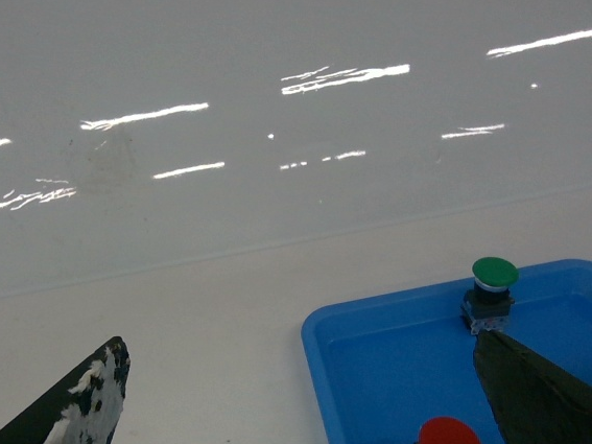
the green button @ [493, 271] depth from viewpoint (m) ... 0.389
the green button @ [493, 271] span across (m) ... 0.038
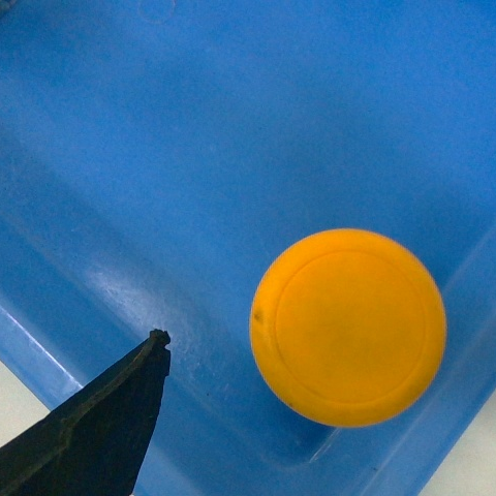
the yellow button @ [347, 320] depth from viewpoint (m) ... 0.080
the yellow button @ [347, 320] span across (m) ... 0.039
